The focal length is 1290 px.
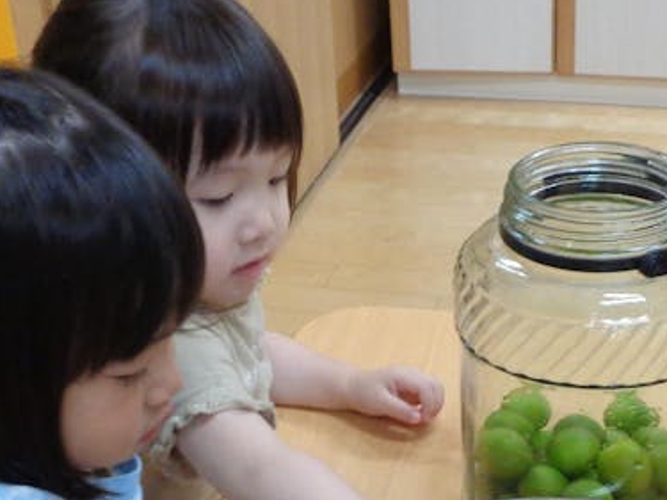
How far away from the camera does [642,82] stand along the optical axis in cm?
301

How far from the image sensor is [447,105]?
10.3 feet

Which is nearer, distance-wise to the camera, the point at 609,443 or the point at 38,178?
the point at 38,178

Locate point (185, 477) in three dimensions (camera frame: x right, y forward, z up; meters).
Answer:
(-0.10, 0.96, -0.16)

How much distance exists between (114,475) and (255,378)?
18cm

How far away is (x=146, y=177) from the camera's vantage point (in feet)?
2.06

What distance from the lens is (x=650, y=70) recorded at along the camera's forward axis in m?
2.97

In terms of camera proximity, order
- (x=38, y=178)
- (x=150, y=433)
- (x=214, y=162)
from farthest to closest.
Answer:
(x=214, y=162)
(x=150, y=433)
(x=38, y=178)

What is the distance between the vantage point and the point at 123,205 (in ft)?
2.02

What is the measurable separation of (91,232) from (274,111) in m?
0.26

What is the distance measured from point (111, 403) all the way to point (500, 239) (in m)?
0.30

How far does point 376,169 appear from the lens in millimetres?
2834

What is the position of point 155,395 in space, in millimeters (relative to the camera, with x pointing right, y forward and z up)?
(-88, 676, -74)

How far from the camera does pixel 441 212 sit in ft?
8.64

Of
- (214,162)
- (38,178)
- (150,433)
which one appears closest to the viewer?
(38,178)

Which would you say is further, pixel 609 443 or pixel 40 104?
pixel 609 443

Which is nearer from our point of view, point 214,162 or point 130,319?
point 130,319

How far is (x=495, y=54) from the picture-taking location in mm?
3054

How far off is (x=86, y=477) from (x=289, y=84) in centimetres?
29

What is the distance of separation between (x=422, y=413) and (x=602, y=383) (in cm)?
15

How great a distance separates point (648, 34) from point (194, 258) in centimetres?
246

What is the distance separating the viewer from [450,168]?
282cm

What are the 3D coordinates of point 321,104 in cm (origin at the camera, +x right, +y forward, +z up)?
(-2, 268, 30)
